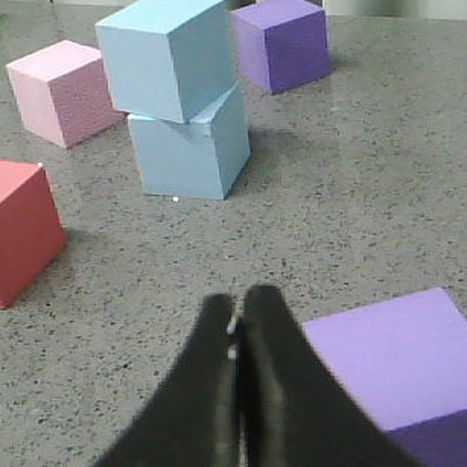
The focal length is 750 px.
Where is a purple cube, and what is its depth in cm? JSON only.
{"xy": [411, 361], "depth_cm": 28.1}
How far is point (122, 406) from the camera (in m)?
0.359
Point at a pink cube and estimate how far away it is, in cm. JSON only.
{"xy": [60, 84], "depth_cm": 56.9}
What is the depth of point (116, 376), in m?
0.376
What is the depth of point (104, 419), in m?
0.354
